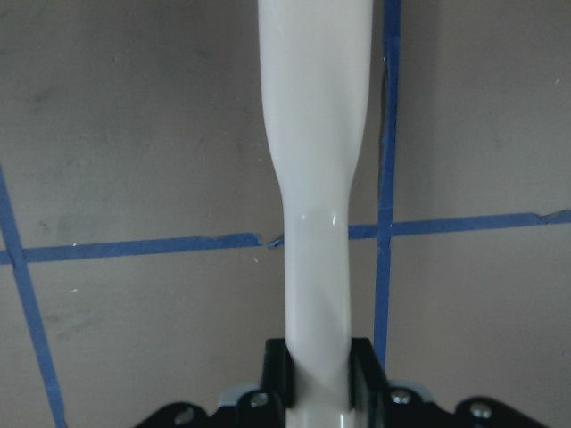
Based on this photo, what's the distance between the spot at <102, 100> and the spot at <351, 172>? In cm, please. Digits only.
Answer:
16.9
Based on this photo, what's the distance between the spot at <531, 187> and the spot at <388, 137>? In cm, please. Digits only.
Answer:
10.6
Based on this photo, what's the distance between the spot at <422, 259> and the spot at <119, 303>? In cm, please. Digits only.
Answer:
20.8
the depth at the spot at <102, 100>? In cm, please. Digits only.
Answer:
23.5
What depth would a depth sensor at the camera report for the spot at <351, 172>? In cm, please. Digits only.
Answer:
13.6
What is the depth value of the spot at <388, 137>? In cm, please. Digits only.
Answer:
25.2
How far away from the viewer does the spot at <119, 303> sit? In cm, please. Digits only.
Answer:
27.7
